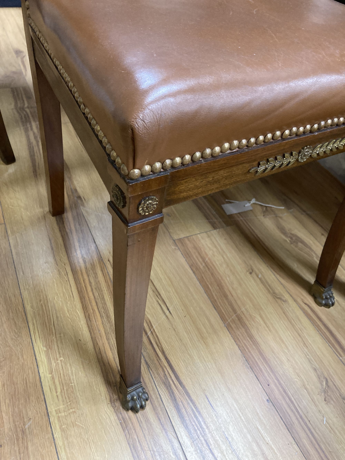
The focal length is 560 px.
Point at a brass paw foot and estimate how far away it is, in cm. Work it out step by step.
Pixel: (133, 396)
Edge pixels: (119, 377), (144, 408)
Size in the image = √((144 - 119)² + (408 - 377)²) = 40 px
Real size ≈ 7.0 cm
Depth = focal length × real size / size in the image = 560 × 7.0 / 40 = 98.0 cm
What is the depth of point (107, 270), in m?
1.166
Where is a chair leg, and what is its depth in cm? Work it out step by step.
Pixel: (130, 301)
Edge pixels: (130, 409), (132, 225)
Size in the image = √((132 - 130)² + (409 - 225)²) = 184 px
Real size ≈ 27.8 cm
Depth = focal length × real size / size in the image = 560 × 27.8 / 184 = 84.6 cm
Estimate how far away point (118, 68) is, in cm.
73.7
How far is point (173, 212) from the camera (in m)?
1.318
